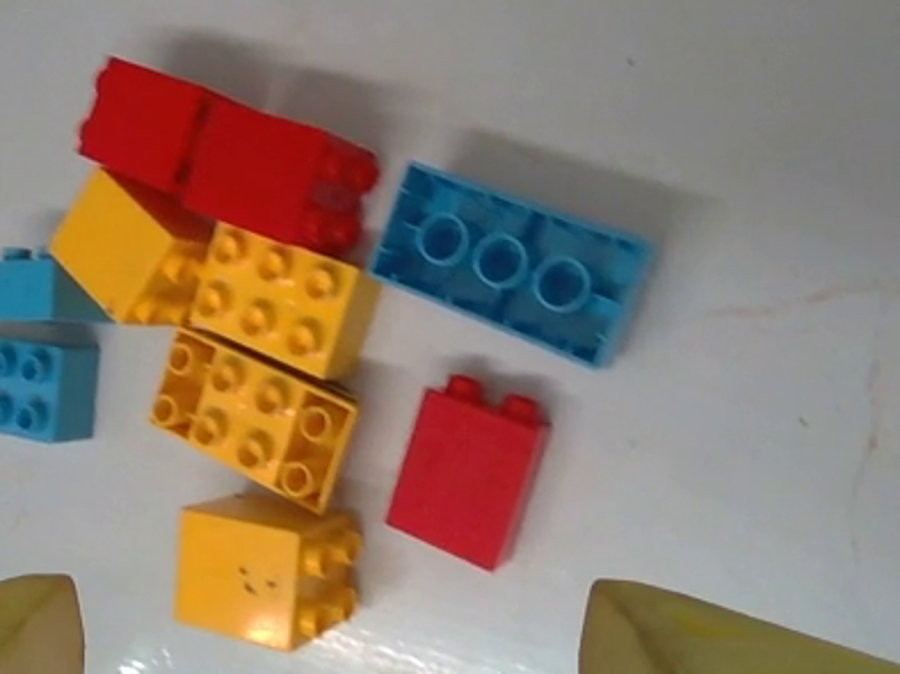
Is the yellow brick at [263, 570] located on the left relative to the gripper in this image? yes
gripper axis vs the red brick at [467, 474]: inside 1 inch? no
After going 8 inches forward, am I still short of the red brick at [467, 474]? no
